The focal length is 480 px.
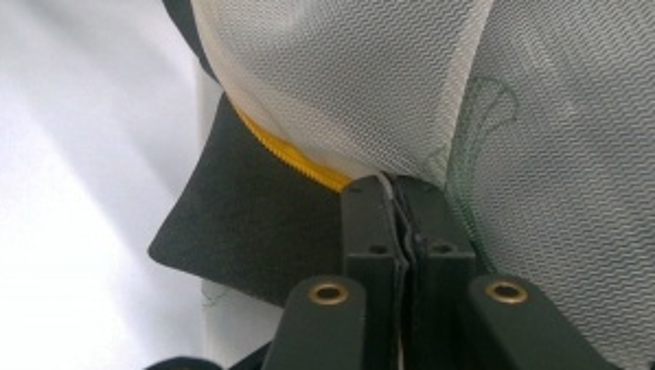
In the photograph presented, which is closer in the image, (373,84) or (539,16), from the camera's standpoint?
(539,16)

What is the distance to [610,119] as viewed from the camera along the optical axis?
0.082 m

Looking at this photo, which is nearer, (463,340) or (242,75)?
(463,340)

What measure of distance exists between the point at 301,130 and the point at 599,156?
0.077 metres

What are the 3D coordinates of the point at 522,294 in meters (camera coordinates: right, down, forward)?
(0.030, 0.017, 0.071)

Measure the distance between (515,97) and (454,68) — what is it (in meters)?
0.014

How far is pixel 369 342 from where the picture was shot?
3.24 inches

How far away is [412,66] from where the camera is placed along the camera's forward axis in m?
0.119

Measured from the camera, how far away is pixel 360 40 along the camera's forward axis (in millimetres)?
124

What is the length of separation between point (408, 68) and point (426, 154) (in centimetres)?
2.3

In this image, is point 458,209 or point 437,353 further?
point 458,209

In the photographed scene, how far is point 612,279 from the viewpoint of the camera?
0.284 ft

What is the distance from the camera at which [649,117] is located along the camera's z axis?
7.9cm

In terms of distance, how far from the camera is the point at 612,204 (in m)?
0.085

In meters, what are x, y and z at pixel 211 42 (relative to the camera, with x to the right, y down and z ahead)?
(-0.034, -0.042, 0.141)

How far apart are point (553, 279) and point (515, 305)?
30mm

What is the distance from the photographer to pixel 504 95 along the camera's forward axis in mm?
100

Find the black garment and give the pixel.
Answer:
(244,228)
